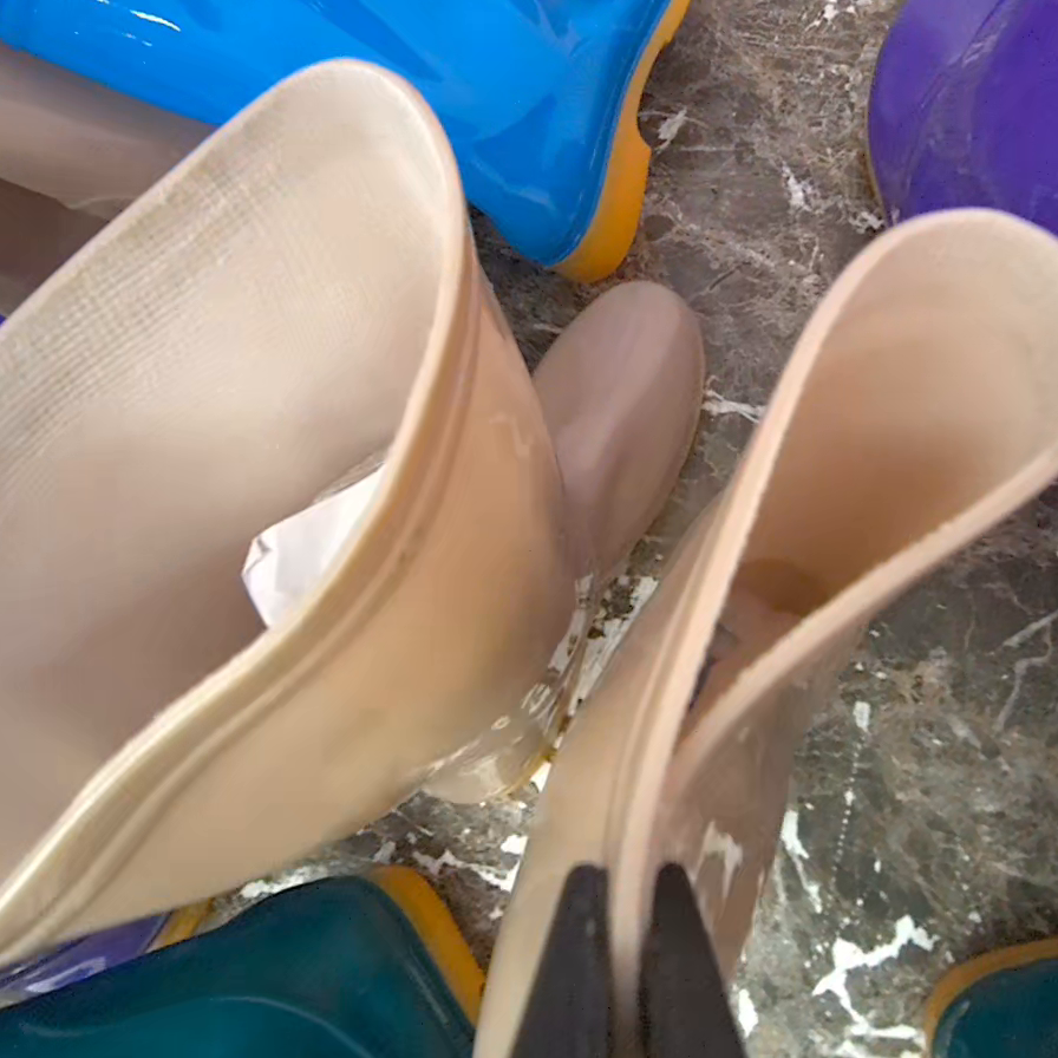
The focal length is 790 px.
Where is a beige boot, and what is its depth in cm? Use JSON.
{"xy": [281, 308], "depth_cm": 17.2}
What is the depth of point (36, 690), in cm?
15.8
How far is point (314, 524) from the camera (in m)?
0.186
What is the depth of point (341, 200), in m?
0.160
